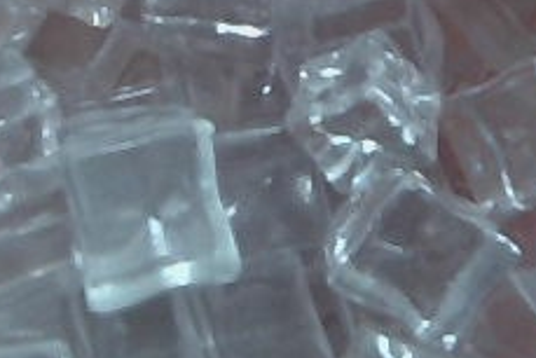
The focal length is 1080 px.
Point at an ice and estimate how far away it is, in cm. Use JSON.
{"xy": [228, 237], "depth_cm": 18.6}
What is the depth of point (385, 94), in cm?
18.8
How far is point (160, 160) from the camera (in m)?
0.187
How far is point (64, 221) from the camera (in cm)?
19.0
